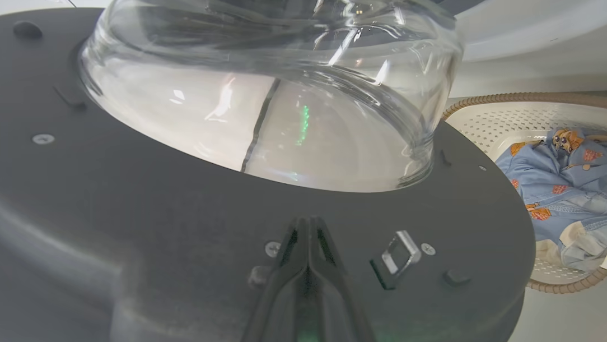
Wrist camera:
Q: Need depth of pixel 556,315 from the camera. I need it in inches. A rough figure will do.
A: ~15 inches.
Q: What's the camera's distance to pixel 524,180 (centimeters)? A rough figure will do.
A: ~38 centimeters.
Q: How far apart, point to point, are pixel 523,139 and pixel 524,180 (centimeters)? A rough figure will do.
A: ~9 centimeters.
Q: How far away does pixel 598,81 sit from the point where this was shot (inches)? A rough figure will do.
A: ~11 inches.
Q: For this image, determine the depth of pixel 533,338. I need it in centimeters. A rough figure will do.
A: ~41 centimeters.
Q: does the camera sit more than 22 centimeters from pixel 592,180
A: Yes.
